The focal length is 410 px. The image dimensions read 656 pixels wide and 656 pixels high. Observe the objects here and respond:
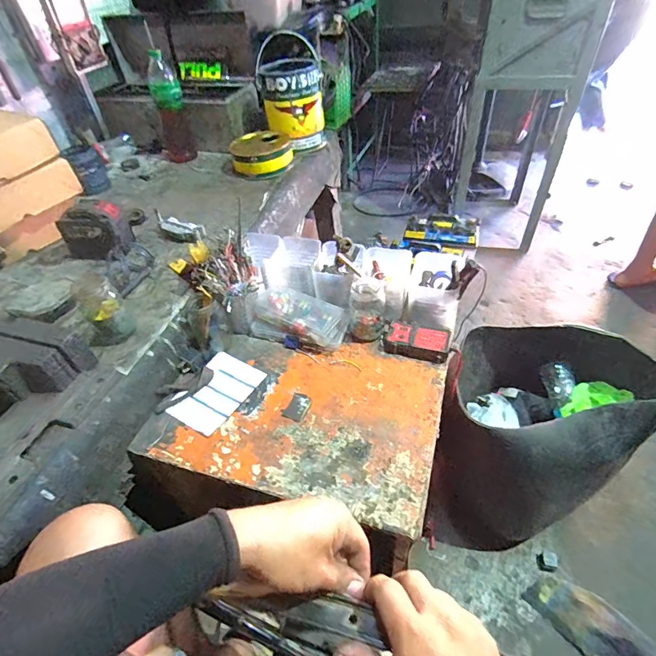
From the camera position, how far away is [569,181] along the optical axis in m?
2.088

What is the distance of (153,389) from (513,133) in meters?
2.459

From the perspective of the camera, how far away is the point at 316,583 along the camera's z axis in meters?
0.360

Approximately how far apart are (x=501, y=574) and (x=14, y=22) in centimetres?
174.6

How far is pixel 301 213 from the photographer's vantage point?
1.111 meters

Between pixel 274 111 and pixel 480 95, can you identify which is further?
pixel 480 95

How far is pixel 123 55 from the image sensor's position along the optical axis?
1.335 m

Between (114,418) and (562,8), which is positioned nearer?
(114,418)

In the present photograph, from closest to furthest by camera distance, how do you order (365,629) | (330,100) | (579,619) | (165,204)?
(365,629) < (579,619) < (165,204) < (330,100)

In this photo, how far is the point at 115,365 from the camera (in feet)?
2.066

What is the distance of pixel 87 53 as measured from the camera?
1.068 metres

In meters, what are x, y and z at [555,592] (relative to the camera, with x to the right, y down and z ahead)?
(0.464, 0.540, 0.831)

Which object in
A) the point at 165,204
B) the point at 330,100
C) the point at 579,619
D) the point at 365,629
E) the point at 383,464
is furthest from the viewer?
the point at 330,100

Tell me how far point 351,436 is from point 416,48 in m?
2.340

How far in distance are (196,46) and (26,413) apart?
1.216 metres

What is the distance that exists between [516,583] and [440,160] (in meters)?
1.551

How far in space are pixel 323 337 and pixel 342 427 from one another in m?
0.164

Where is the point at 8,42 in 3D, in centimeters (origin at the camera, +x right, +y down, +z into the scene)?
(-79.8, -71.1, 101.7)

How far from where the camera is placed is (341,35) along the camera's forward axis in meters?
1.654

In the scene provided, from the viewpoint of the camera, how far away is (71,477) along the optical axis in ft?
1.793

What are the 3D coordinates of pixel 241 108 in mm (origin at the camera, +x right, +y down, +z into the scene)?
(-254, -643, 1193)

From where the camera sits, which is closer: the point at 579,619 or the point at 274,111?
the point at 579,619

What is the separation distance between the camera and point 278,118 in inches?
43.27
